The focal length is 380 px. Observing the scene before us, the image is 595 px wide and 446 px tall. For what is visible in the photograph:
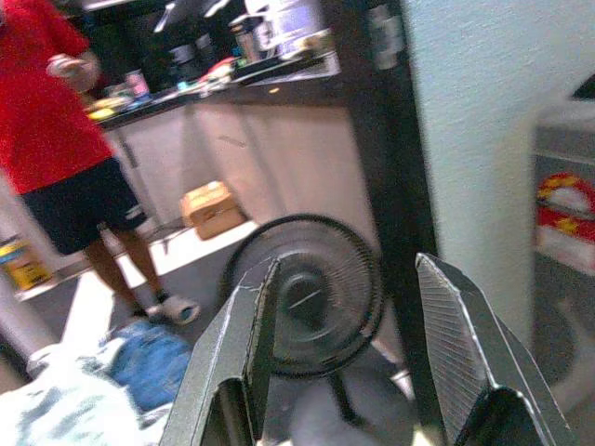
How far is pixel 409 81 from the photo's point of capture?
466 millimetres

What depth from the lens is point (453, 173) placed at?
1.812 feet

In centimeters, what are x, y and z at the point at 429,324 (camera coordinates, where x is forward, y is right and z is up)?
(9.9, 3.3, -2.7)

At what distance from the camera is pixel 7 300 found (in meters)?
1.192

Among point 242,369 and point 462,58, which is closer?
point 242,369

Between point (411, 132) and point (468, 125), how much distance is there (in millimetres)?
96

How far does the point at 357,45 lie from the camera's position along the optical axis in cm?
48.4

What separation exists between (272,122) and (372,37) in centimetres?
66.3

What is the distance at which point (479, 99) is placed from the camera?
52.3 cm

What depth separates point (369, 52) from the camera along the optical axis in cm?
47.1

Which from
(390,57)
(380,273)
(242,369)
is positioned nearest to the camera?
(242,369)

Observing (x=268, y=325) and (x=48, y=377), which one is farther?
(x=48, y=377)

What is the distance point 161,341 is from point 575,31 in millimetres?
761

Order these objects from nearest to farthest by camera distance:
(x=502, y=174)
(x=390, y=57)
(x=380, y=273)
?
(x=390, y=57)
(x=502, y=174)
(x=380, y=273)

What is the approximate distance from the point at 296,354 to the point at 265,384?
0.735m

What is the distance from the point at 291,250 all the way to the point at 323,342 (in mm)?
206

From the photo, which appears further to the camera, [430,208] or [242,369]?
[430,208]

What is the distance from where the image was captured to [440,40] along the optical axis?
1.510 feet

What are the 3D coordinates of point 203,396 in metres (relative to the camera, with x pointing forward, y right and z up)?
(0.063, -0.017, -0.029)

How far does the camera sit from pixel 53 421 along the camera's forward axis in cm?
44.2

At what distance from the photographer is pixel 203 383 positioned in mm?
65

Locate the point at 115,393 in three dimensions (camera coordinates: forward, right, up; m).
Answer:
(0.441, -0.218, -0.201)

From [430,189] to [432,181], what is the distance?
0.011m
